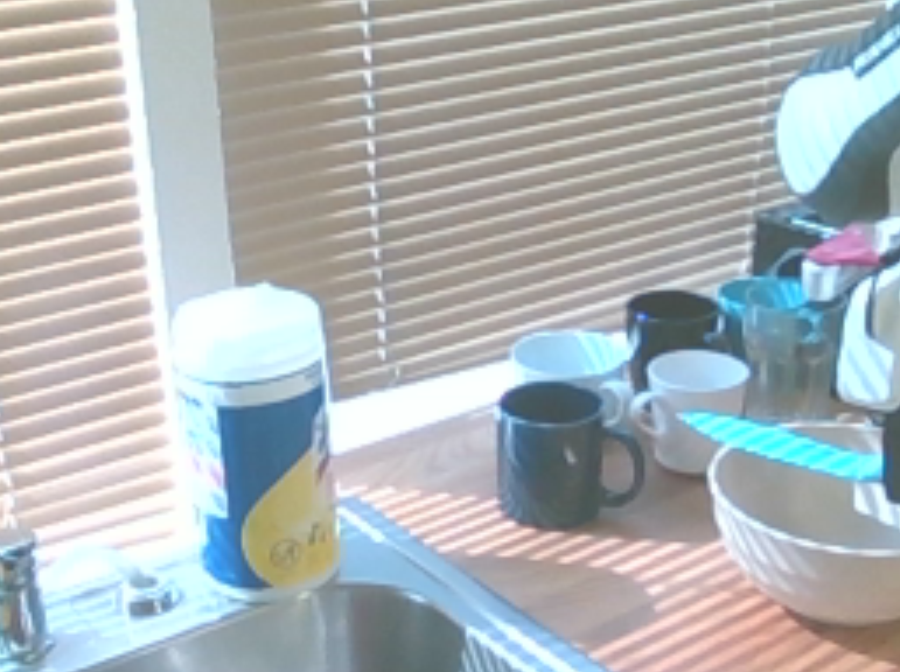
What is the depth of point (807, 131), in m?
0.727
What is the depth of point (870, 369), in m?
0.821
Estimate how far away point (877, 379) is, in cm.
82.0
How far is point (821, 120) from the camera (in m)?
0.716
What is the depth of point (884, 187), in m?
0.717
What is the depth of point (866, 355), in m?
0.820
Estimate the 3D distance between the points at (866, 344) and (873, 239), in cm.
7.9
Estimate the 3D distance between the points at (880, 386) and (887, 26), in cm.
24.6
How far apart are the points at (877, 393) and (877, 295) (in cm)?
5.9
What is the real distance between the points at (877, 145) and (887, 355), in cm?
17.5
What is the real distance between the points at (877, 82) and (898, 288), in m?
0.187
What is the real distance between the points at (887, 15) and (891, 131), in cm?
5.5
